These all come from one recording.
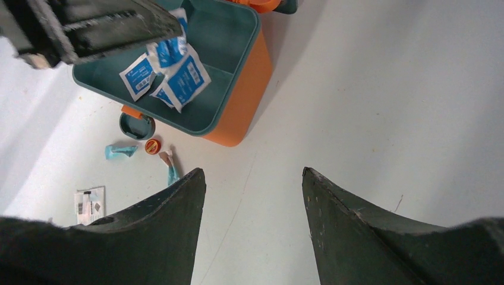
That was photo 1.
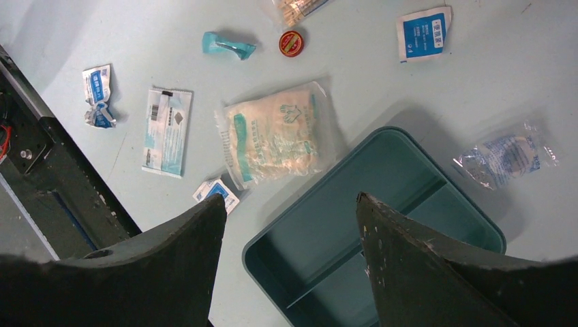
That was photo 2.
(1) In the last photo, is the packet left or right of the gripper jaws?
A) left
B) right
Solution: B
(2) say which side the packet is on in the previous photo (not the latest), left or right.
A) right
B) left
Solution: B
